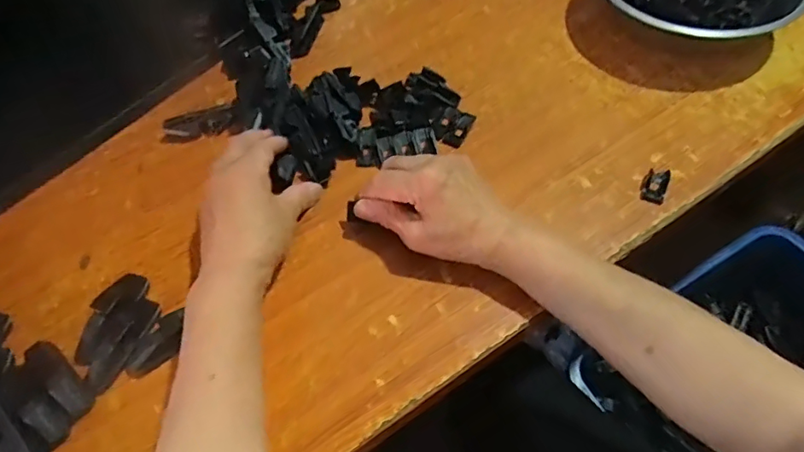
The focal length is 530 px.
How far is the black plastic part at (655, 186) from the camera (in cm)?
46.1
